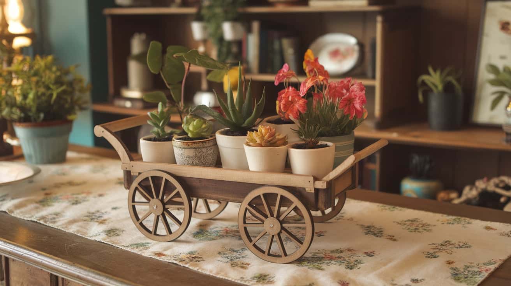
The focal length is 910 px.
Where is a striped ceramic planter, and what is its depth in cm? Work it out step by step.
Pixel: (341, 147)
Edge pixels: (337, 166), (344, 135)
Size in the image = sqrt((344 - 337)^2 + (166 - 135)^2) = 32 px
True size: about 6.0 cm
Depth = focal length * true size / size in the image = 910 * 6.0 / 32 = 170.6 cm
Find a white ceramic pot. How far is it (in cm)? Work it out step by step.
Pixel: (312, 160)
Edge pixels: (289, 160), (333, 159)
Size in the image = sqrt((333 - 289)^2 + (160 - 159)^2) = 44 px
True size: about 7.9 cm
Depth = focal length * true size / size in the image = 910 * 7.9 / 44 = 163.4 cm
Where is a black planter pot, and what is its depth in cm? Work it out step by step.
Pixel: (445, 111)
Edge pixels: (443, 93), (446, 129)
Size in the image = sqrt((446 - 443)^2 + (129 - 93)^2) = 36 px
True size: about 10.6 cm
Depth = focal length * true size / size in the image = 910 * 10.6 / 36 = 267.9 cm
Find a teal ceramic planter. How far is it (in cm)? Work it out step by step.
Pixel: (44, 140)
Edge pixels: (19, 140), (68, 141)
Size in the image = sqrt((68 - 19)^2 + (141 - 140)^2) = 49 px
True size: about 11.7 cm
Depth = focal length * true size / size in the image = 910 * 11.7 / 49 = 217.3 cm
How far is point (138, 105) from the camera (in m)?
3.159
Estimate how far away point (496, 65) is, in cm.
262.1
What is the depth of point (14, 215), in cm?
186.9
